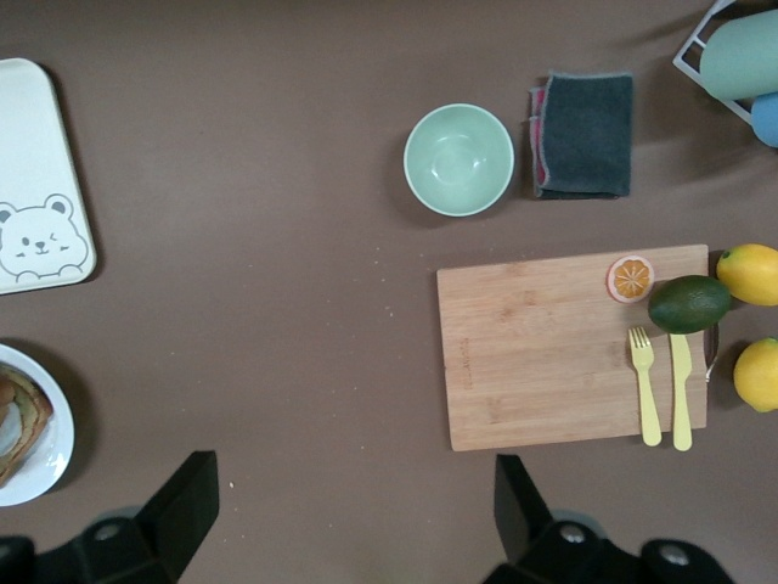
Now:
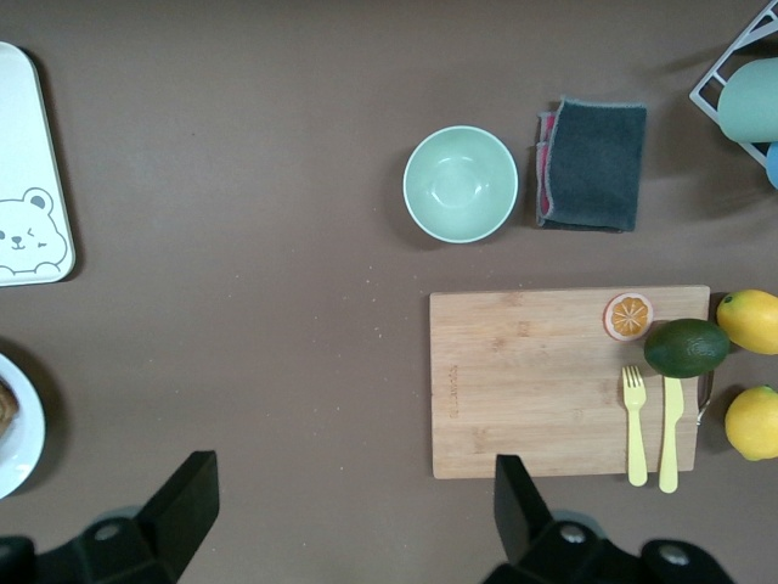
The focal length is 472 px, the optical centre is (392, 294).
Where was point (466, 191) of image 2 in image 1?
[464, 167]
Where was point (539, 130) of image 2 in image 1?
[530, 105]
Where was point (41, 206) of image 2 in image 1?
[62, 211]
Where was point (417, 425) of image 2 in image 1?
[433, 399]
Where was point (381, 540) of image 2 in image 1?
[405, 517]
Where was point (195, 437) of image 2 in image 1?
[218, 427]
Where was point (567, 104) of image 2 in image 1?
[555, 78]
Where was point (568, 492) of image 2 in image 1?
[584, 457]
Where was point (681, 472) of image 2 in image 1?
[694, 430]
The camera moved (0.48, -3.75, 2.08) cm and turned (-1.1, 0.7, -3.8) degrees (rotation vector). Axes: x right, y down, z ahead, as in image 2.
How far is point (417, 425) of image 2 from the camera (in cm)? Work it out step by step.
Same point in image 1: (433, 399)
Lens distortion: small
With the camera's turn undone = (433, 399) rotated by (1.1, -0.7, 3.8) degrees = (420, 392)
Shift in y = 392 − 425 = -33 px
Pixels from centre = 392 − 294 = 98 px
Depth = (focal length × move down − pixels from centre × move ahead) ÷ shift = (472 × (-3.75) − 98 × 2.08) ÷ (-33) = (-1770 − 203.84) ÷ (-33) = -1973.84 ÷ (-33) = 59.8 cm
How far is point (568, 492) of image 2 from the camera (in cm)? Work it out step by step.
Same point in image 1: (584, 457)
Lens distortion: small
With the camera's turn undone = (584, 457) rotated by (1.1, -0.7, 3.8) degrees = (565, 458)
Shift in y = 458 − 492 = -34 px
Pixels from centre = 458 − 294 = 164 px
Depth = (focal length × move down − pixels from centre × move ahead) ÷ shift = (472 × (-3.75) − 164 × 2.08) ÷ (-34) = (-1770 − 341.12) ÷ (-34) = -2111.12 ÷ (-34) = 62.1 cm
